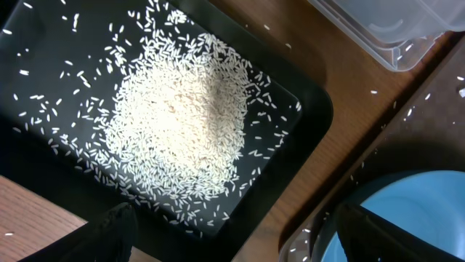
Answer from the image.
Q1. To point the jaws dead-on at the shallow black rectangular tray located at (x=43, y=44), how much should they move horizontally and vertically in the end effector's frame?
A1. 15.7 cm to the left; 5.2 cm up

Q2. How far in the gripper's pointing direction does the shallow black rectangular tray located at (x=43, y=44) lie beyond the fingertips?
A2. 13.4 cm

